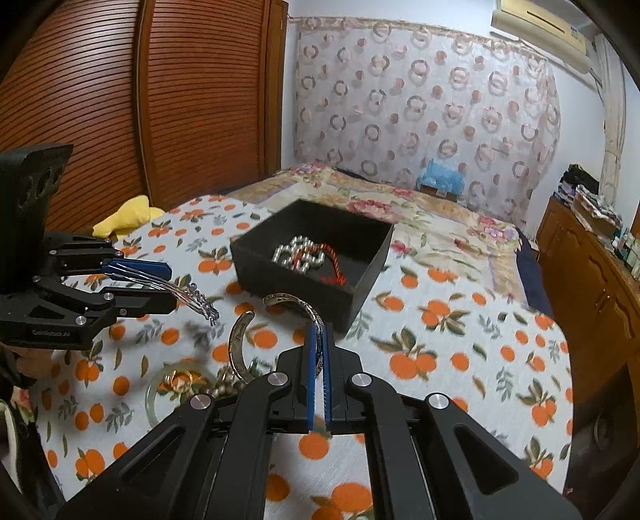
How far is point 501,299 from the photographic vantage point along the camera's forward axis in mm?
252

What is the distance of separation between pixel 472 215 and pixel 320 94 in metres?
1.613

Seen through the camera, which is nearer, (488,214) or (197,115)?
(197,115)

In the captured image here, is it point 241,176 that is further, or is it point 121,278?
point 241,176

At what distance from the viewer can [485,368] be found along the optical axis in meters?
0.184

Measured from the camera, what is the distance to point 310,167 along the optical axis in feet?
4.590

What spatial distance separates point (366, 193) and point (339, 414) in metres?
1.301

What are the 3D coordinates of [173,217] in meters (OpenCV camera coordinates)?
(-0.268, -0.098, 0.392)

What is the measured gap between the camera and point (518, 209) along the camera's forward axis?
1457mm

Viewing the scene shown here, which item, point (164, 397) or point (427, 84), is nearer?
point (164, 397)

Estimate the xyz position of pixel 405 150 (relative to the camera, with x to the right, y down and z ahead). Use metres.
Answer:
(0.704, -0.978, 1.758)

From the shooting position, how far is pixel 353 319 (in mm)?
220

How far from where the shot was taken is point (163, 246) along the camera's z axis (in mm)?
320

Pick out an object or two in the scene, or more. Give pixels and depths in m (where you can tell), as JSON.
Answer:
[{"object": "black open box", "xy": [256, 260], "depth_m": 0.215}, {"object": "pale jade bangle", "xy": [154, 394]}, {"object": "silver bead bracelet", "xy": [294, 250]}, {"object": "gold ring", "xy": [180, 378]}, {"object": "silver ornate hairpin", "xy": [192, 298]}, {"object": "red cord bracelet", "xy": [337, 271]}]

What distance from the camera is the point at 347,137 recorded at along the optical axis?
190.6cm

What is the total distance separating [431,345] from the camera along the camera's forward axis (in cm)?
21.0

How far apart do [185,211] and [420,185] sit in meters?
1.736
